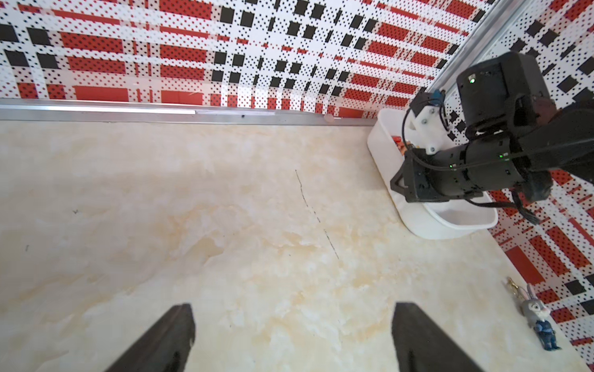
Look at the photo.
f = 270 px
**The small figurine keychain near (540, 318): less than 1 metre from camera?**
yes

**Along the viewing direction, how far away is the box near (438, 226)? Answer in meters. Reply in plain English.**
Around 0.422 metres.

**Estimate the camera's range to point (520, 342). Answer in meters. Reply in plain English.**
About 0.414 metres.

